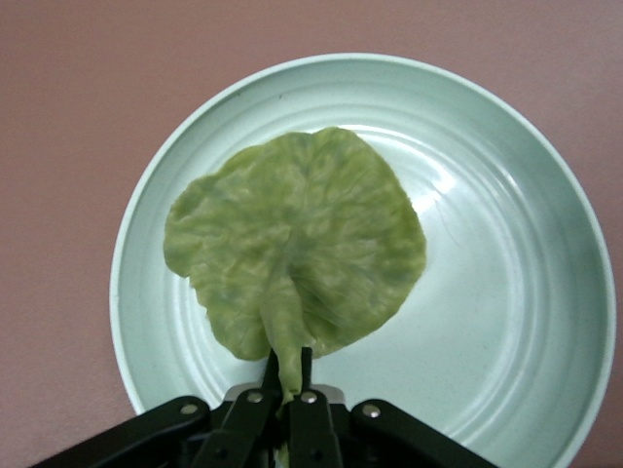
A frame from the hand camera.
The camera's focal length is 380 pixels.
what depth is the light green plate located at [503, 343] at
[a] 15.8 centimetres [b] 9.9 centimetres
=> a
